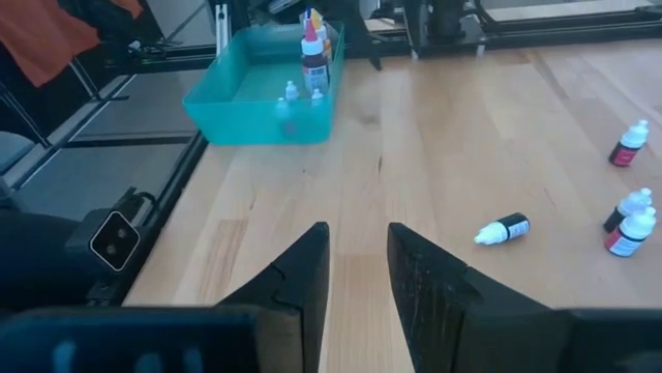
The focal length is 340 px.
Is the small bottle seen at column 504, row 229 within a radius of 36 cm around the gripper fingertips?
Yes.
Along the approach axis only, how far from the fingertips to the tiny bottle seen at column 633, row 139, in cm?
I'd say 22.6 cm.
In order to align with the tiny bottle seen at column 633, row 139, should the arm translate left or right?
Easy: right.
